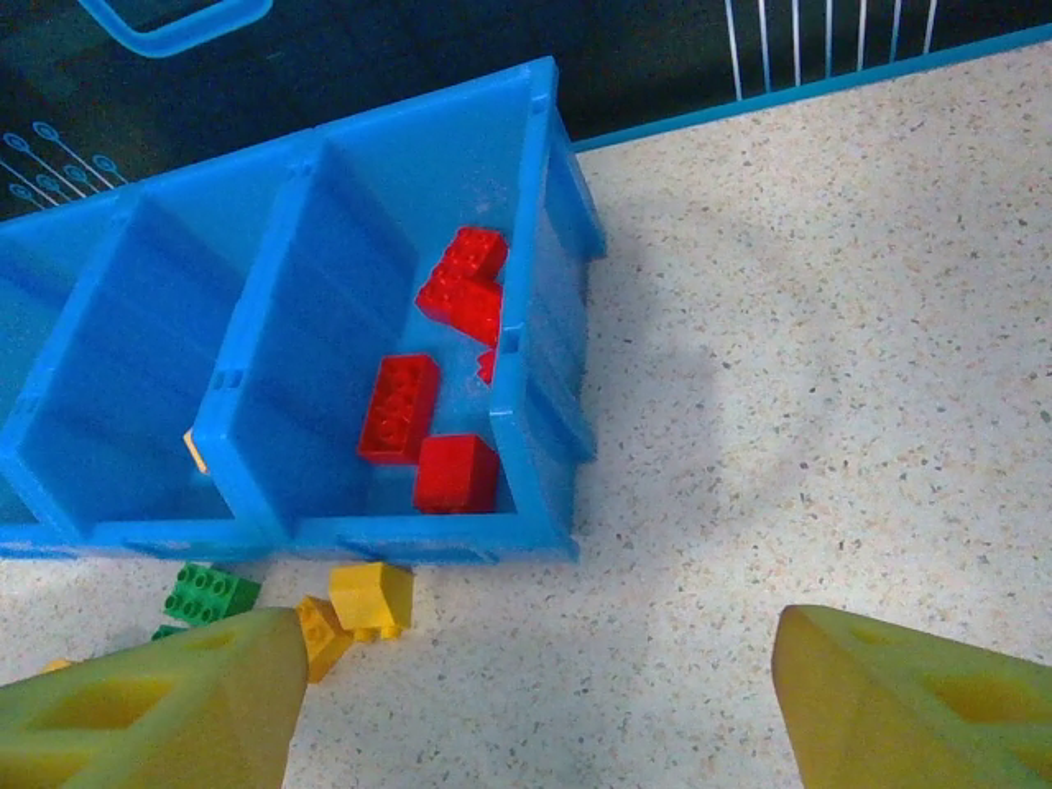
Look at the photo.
How wide does the red lego brick at pixel (x=400, y=411) measure, in meters?
Answer: approximately 0.04 metres
Depth reading at the red lego brick at pixel (x=400, y=411), in meters?
Answer: approximately 0.37 metres
Please report the distance between the lens and the yellow brick at pixel (x=326, y=640). In meters, please.
Answer: approximately 0.33 metres
I'd like the real length of the red lego brick at pixel (x=400, y=411), please. In meters, please.
Answer: approximately 0.07 metres
How much is the distance from the red lego brick at pixel (x=400, y=411) to the yellow brick at pixel (x=326, y=640), in meters?
Answer: approximately 0.13 metres
